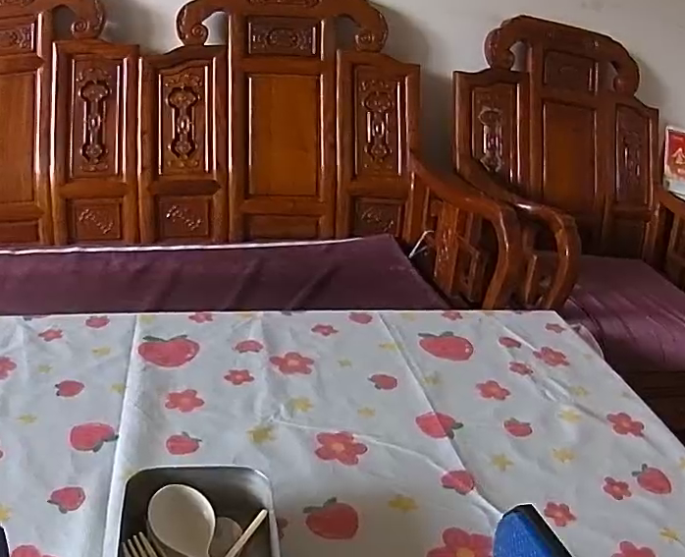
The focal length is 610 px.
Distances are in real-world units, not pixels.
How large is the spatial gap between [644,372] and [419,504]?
0.797 metres

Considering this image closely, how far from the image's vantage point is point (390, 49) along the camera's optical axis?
5.021 ft

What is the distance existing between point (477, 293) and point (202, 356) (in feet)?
2.001

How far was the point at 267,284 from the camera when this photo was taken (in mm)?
1236

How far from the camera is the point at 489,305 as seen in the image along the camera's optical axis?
3.561ft

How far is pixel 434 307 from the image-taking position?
1.212 metres

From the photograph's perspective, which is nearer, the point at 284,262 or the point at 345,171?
the point at 284,262

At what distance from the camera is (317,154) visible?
1494mm

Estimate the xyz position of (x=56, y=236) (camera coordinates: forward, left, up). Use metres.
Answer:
(1.386, 0.707, 0.118)

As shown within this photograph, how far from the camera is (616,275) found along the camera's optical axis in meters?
1.501

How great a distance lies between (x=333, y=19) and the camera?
143.7cm

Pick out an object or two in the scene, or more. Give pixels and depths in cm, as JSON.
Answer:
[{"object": "white cloth", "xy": [351, 423], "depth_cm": 65.9}, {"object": "purple cushion", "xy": [78, 277], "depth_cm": 120.1}, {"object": "carved wooden bench", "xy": [154, 139], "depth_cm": 140.6}]

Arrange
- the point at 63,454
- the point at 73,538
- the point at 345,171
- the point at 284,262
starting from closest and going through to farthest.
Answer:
the point at 73,538
the point at 63,454
the point at 284,262
the point at 345,171

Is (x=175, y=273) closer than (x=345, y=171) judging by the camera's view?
Yes

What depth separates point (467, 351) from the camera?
2.756 feet

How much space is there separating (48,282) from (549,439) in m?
1.013

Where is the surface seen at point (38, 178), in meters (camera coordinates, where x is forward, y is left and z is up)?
(1.354, 0.743, 0.266)

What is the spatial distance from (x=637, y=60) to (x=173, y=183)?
1442 millimetres
